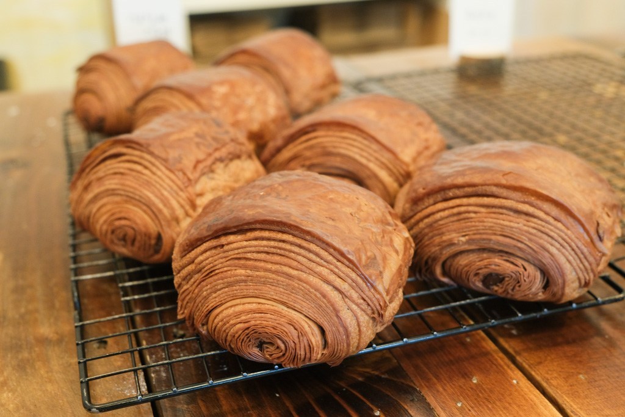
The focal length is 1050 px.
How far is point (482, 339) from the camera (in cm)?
45.9
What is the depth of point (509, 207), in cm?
44.8
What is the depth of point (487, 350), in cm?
45.1
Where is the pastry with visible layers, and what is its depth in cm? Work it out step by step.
Position in the image: (293, 268)
Opposite edges: (175, 282), (411, 256)
Size in the image = sqrt((411 - 175)^2 + (282 - 256)^2) = 237 px
Real size ≈ 9.5 cm
Depth = focal length * real size / size in the image = 1050 * 9.5 / 237 = 42.1 cm
